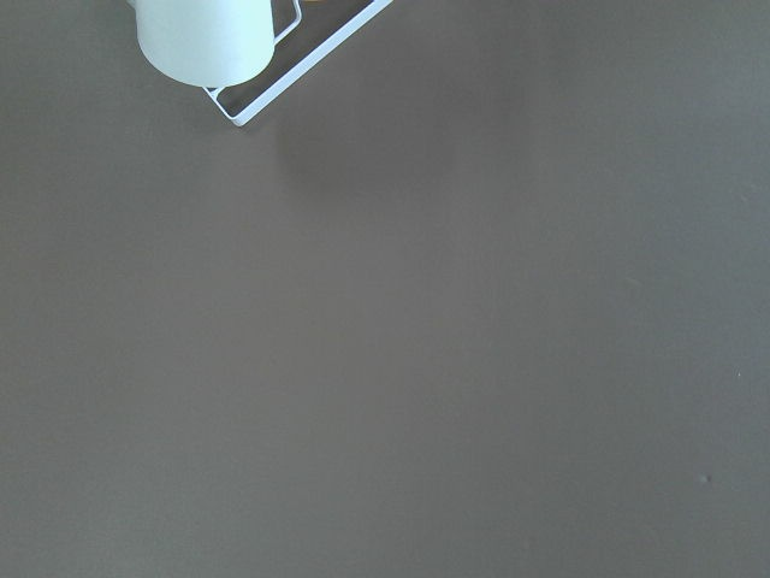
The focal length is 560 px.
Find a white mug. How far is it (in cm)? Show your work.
Position in the image: (205, 42)
Endpoints: (140, 43), (273, 43)
Apparent size = 273 − 140 = 133 px
Real size ≈ 6.9 cm
Depth = focal length × real size ÷ apparent size = 560 × 6.9 ÷ 133 = 29.1 cm
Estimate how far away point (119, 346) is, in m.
0.405
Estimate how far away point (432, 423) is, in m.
0.381
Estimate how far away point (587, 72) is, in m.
0.388
